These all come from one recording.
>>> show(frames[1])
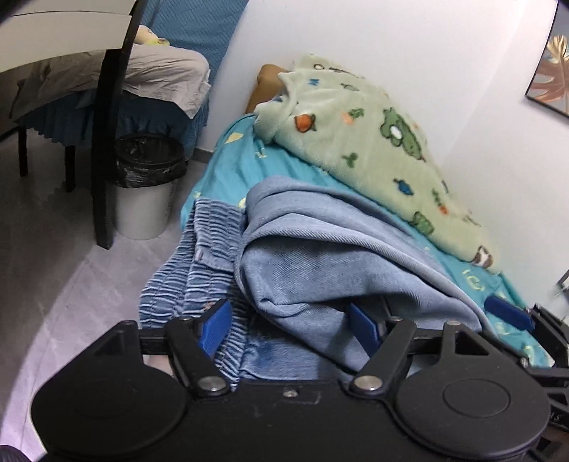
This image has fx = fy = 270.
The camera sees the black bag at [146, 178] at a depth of 0.573m.
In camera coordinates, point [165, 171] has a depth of 0.606m.
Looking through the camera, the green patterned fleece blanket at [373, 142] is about 0.608m away.
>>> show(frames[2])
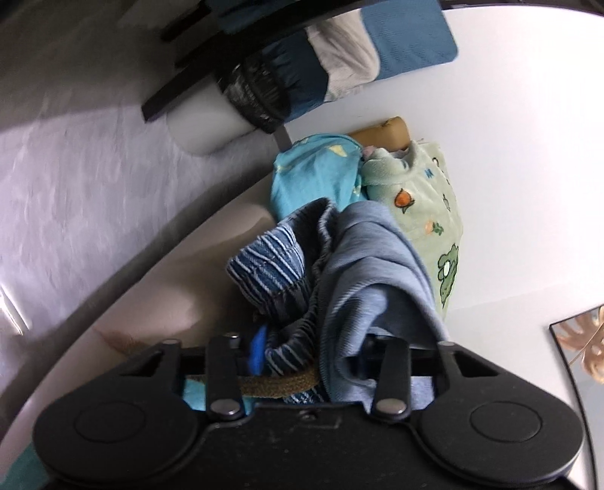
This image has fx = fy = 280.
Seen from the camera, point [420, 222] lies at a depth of 0.642m.
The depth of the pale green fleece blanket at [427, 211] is 0.654m.
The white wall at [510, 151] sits 0.911m from the camera.
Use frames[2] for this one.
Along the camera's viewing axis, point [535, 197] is 0.968m out.
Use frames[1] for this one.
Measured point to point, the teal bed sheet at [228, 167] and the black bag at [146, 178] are 0.264m apart.
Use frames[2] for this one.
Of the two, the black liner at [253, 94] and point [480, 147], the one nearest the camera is the black liner at [253, 94].
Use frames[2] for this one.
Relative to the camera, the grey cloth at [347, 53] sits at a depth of 0.539m.
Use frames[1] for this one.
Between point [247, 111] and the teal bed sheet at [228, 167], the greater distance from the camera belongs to point [247, 111].
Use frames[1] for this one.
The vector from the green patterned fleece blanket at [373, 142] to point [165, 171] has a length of 0.536m.
